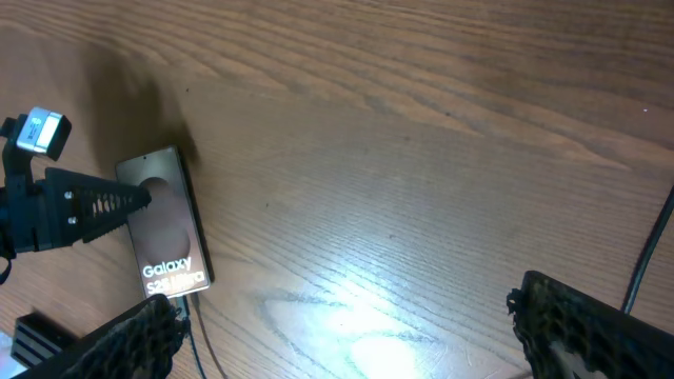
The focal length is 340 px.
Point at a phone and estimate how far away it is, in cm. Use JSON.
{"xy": [164, 231], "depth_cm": 37.7}
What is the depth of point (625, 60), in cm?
24.6
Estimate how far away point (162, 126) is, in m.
0.394
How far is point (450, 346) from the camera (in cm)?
29.4
